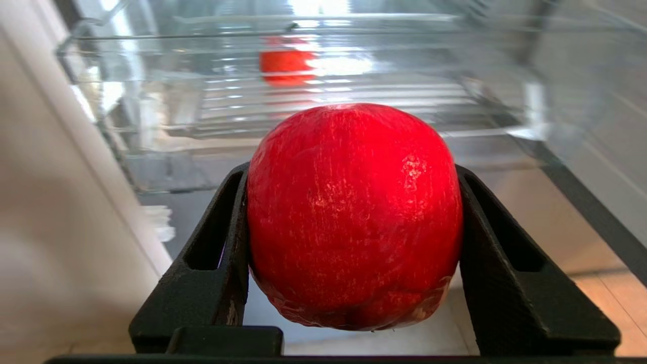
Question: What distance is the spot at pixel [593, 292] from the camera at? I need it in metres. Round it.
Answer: 1.14 m.

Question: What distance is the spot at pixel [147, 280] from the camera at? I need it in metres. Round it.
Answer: 0.81 m.

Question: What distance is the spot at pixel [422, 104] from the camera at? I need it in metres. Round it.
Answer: 0.47 m.

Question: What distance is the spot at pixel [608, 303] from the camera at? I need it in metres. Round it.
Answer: 1.11 m.

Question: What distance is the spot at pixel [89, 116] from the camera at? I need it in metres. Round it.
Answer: 0.48 m.

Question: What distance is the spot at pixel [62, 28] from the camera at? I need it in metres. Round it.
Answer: 0.40 m.

